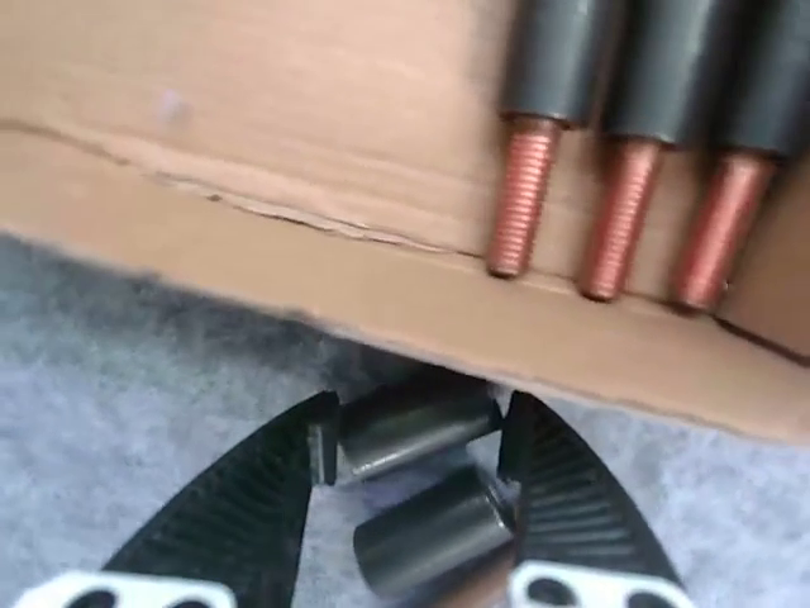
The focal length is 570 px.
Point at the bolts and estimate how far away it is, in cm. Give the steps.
Position in the image: (620, 233)
Endpoints: (596, 299), (642, 139)
Apparent size = √((642 - 596)² + (299 - 139)²) = 166 px
True size ≈ 3.3 cm
Distance = focal length × true size / apparent size = 570 × 3.3 / 166 = 11.3 cm
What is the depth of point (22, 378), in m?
0.143
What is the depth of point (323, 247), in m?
0.116
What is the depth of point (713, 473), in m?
0.135
